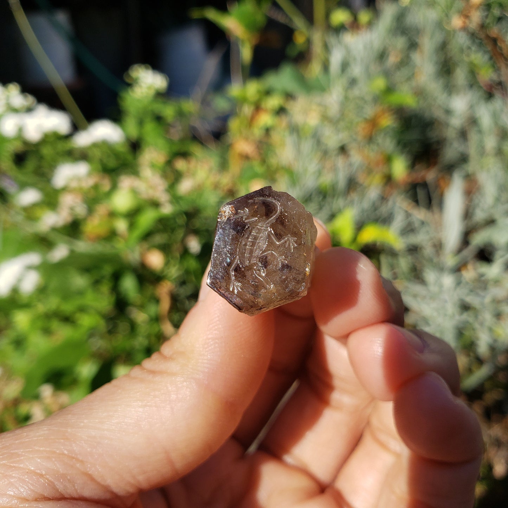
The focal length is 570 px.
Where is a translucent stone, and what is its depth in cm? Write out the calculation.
Position in the image: (262, 251)
Opposite edges: (246, 313), (278, 192)
Span in pixels = √((278 - 246)² + (313 - 192)²) = 125 px
Actual span ≈ 2.3 cm
Distance from the camera = focal length × actual span / span in pixels = 570 × 2.3 / 125 = 10.5 cm
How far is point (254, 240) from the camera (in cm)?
10.4
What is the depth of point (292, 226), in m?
0.106
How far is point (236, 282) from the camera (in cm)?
10.3
